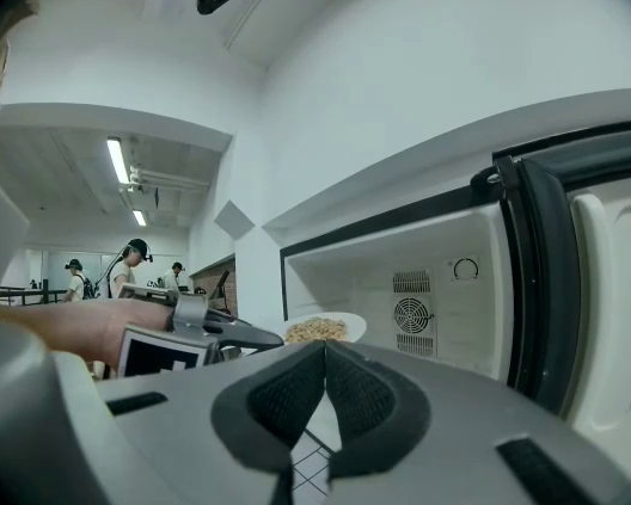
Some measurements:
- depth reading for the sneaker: Not visible.
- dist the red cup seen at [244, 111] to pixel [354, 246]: Red cup not visible.
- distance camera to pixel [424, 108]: 34.3 centimetres.
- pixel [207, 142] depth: 104.1 centimetres.
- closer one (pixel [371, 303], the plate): The plate.
